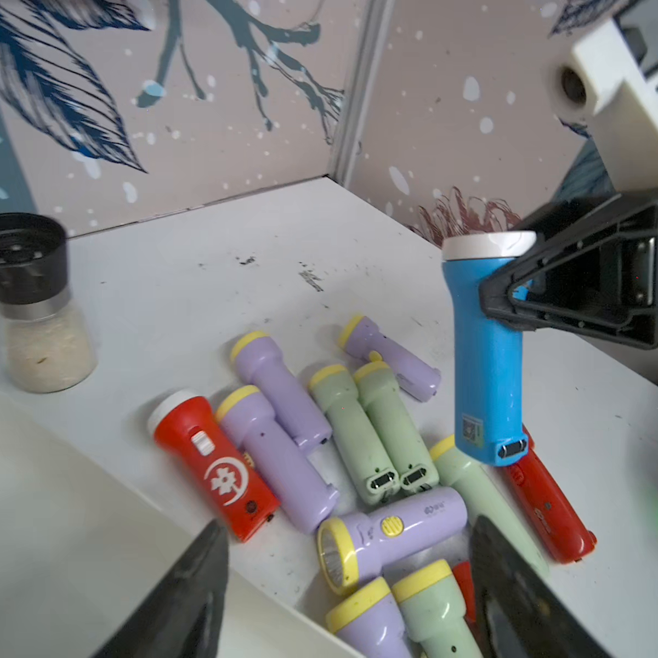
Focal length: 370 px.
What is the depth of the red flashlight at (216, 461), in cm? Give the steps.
Physical size ≈ 11.7 cm
Opposite edges: (164, 400), (266, 521)
Apparent size = √((266 − 164)² + (521 − 400)²) = 158 px
Depth = focal length × physical size / apparent size = 370 × 11.7 / 158 = 27.4 cm
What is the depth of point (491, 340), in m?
0.192
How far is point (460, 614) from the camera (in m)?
0.245
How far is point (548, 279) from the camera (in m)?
0.190
